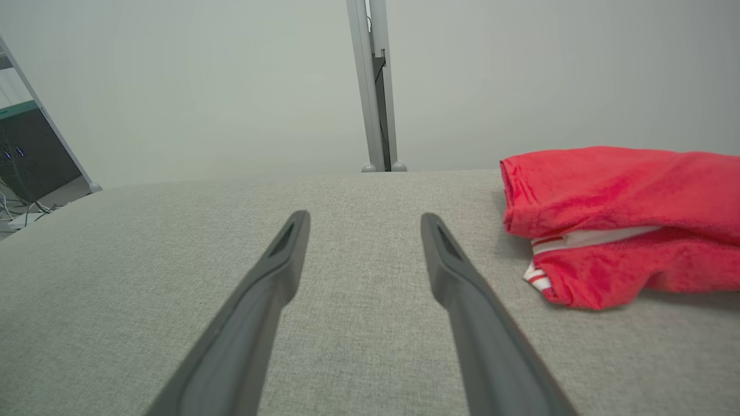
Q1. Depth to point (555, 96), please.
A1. approximately 572 millimetres

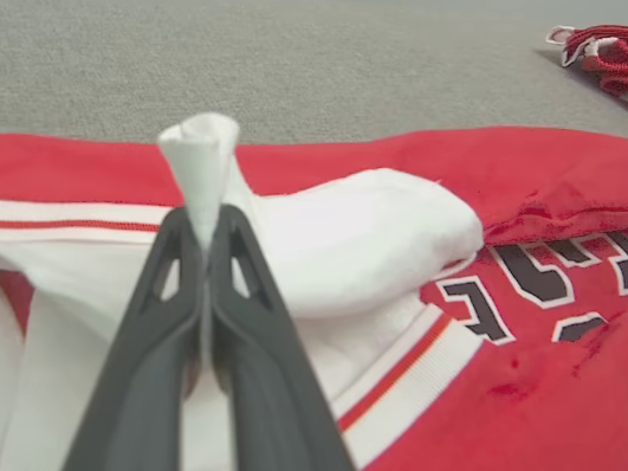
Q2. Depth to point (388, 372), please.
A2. approximately 182 millimetres

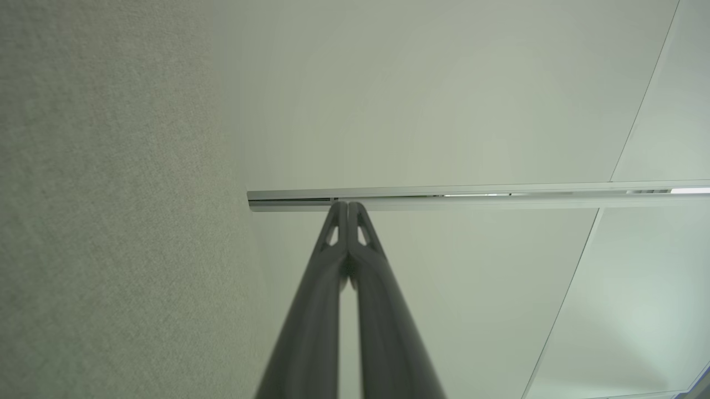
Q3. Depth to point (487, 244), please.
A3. approximately 817 millimetres

